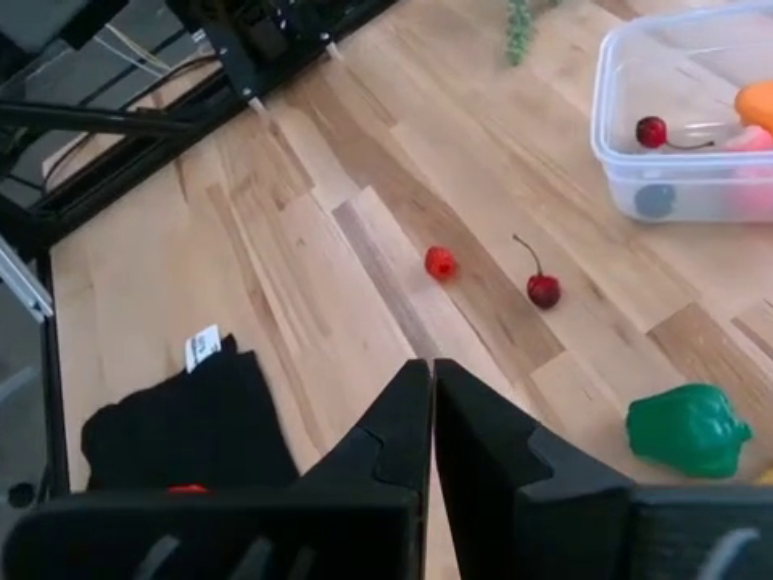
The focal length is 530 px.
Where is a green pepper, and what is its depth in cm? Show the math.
Pixel: (688, 434)
Endpoints: (672, 466), (705, 383)
Size in pixels = sqrt((705 - 672)^2 + (466 - 383)^2) = 89 px
Physical size: about 4.6 cm
Depth = focal length * physical size / size in pixels = 530 * 4.6 / 89 = 27.4 cm
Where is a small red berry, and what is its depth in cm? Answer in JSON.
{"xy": [442, 265], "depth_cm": 39.4}
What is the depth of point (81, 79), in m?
2.543
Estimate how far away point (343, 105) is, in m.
0.546
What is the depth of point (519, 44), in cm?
48.4
